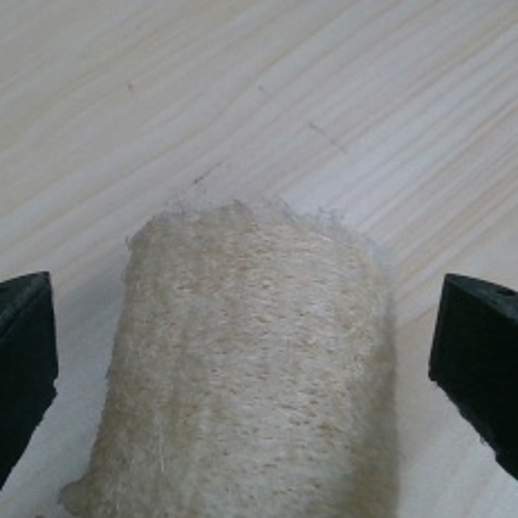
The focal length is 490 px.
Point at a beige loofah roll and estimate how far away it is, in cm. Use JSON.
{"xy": [245, 445], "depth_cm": 7.9}
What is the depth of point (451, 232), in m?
0.161
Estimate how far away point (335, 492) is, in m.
0.079
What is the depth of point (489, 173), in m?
0.170
